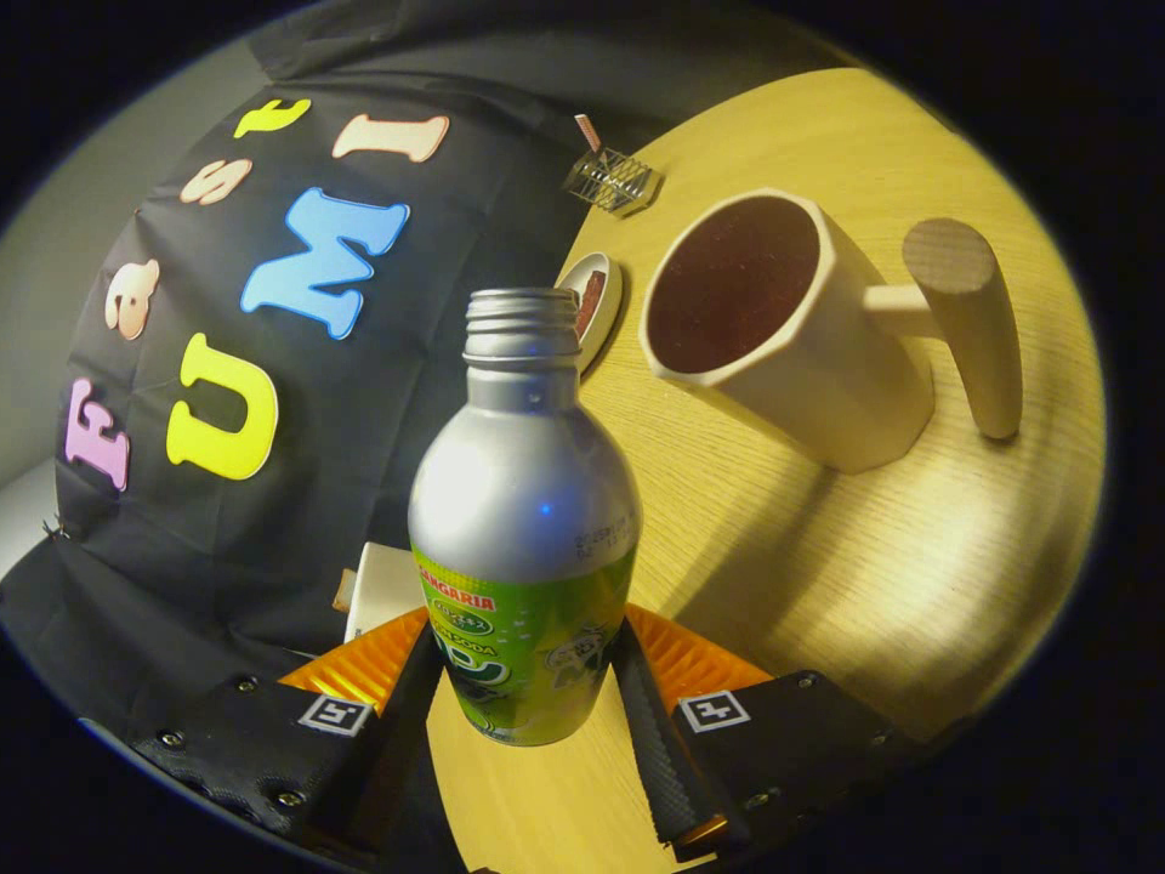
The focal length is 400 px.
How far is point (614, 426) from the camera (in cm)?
33.9
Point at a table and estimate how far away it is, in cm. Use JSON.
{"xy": [831, 546], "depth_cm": 14.3}
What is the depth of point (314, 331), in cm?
64.9
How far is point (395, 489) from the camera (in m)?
0.747
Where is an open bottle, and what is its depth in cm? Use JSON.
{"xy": [523, 522], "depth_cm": 8.5}
